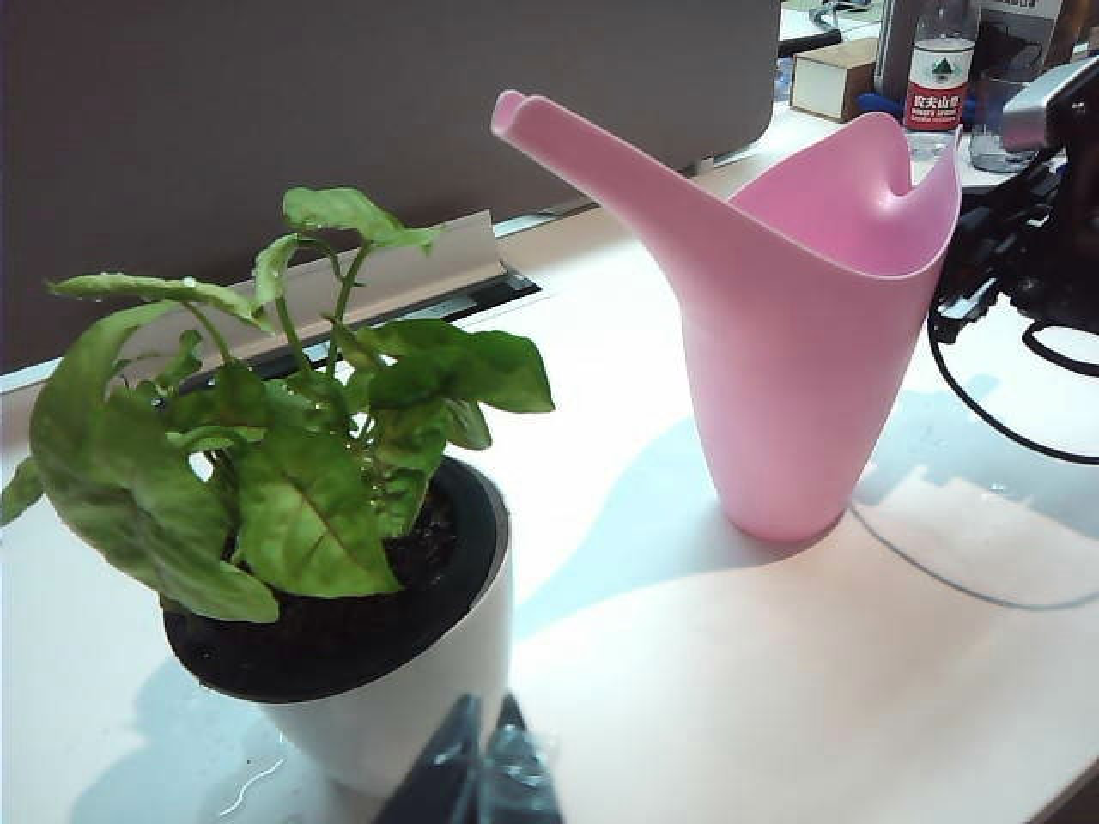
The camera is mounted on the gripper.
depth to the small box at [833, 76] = 108 centimeters.
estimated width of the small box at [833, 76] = 12 centimeters.
